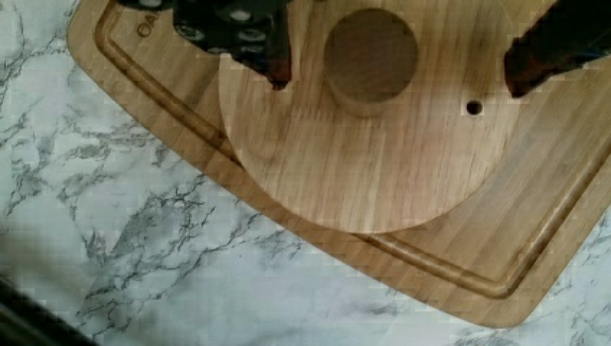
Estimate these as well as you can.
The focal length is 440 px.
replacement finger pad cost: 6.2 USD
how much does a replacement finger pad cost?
A replacement finger pad costs 6.2 USD.
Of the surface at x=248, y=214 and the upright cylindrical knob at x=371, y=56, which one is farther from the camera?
The surface at x=248, y=214
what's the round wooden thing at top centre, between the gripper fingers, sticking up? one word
Knob
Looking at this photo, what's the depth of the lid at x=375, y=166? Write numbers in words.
Two hundred three millimetres
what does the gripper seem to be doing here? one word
Grasping
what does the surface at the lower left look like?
It's a white marble-look surface with dark grey veins.
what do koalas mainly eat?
Eucalyptus leaves
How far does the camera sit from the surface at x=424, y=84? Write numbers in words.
One hundred ninety-seven millimetres
